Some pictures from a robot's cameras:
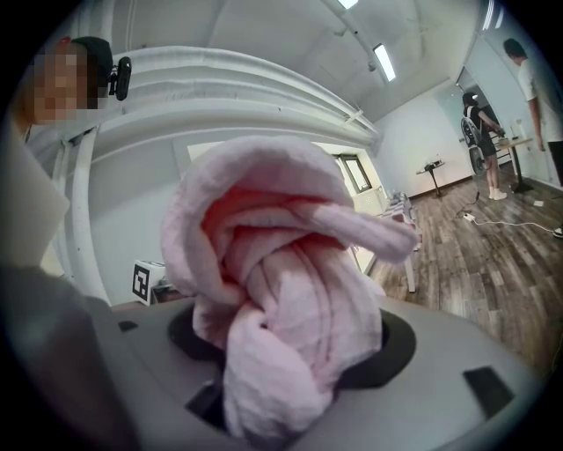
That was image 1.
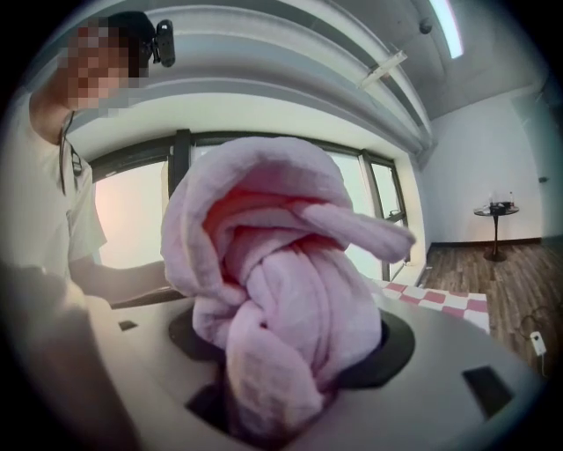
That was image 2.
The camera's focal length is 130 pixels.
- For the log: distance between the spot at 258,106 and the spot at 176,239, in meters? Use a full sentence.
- The segment joining the spot at 258,106 and the spot at 176,239 has a length of 0.80 meters.
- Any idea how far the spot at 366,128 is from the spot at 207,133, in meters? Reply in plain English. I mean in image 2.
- Straight-line distance, the spot at 366,128 to the spot at 207,133: 1.24 meters.
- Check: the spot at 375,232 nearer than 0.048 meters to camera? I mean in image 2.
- No
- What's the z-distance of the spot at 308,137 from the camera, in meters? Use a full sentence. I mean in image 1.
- The spot at 308,137 is at a depth of 1.47 meters.
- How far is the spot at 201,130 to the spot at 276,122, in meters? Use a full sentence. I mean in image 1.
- The segment joining the spot at 201,130 and the spot at 276,122 has a length of 0.79 meters.
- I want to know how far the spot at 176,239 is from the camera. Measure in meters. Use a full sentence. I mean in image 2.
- The range from the camera to the spot at 176,239 is 0.07 meters.
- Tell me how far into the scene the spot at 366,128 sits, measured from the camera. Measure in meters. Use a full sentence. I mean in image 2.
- From where the picture was taken, the spot at 366,128 is about 0.90 meters away.
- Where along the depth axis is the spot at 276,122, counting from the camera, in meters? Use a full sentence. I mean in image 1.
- The range from the camera to the spot at 276,122 is 1.22 meters.
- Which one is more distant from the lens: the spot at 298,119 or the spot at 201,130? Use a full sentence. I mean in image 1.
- As for the spot at 298,119 and the spot at 201,130, the farther away is the spot at 298,119.
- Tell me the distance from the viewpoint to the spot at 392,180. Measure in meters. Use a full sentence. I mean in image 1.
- The range from the camera to the spot at 392,180 is 3.24 meters.
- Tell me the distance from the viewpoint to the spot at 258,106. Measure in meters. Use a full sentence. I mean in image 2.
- The camera sees the spot at 258,106 at a depth of 0.56 meters.
